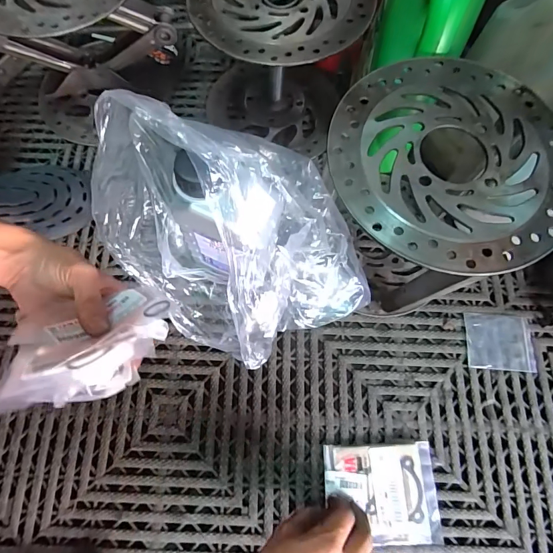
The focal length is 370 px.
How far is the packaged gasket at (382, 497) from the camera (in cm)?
43.3
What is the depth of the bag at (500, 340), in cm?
49.4
